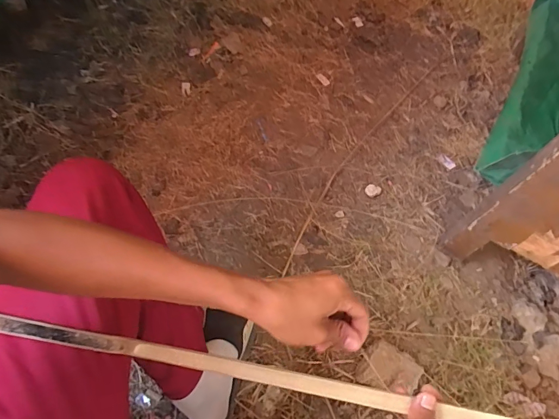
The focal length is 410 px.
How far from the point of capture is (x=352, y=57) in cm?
116.4

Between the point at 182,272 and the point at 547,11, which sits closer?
the point at 182,272

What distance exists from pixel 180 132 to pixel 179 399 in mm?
642

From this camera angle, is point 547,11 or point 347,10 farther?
point 347,10

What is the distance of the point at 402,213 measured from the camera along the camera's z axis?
92.8 cm

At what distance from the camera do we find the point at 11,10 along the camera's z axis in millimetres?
1158

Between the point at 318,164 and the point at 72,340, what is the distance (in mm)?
686

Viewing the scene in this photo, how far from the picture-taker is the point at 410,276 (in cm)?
83.2

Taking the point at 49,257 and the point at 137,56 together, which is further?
the point at 137,56

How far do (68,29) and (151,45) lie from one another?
217 mm

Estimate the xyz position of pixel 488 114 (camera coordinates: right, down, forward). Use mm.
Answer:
(562, -257, 1068)

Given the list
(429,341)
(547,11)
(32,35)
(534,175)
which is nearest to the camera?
(534,175)

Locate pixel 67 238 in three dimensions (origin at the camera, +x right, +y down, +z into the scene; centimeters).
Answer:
(-18.6, 2.6, 36.6)

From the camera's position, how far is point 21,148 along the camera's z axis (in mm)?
998

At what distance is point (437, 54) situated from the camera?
116.9 cm

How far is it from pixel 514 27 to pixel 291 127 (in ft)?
2.520

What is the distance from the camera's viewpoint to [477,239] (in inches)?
30.03

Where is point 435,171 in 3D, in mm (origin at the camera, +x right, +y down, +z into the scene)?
(392, -96, 998)

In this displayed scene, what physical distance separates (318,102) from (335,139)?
0.126 metres

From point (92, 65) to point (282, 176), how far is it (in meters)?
0.621

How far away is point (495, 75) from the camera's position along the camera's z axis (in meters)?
1.132

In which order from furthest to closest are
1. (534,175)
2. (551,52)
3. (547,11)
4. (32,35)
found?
1. (32,35)
2. (547,11)
3. (551,52)
4. (534,175)

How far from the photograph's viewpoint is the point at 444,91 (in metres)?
1.108
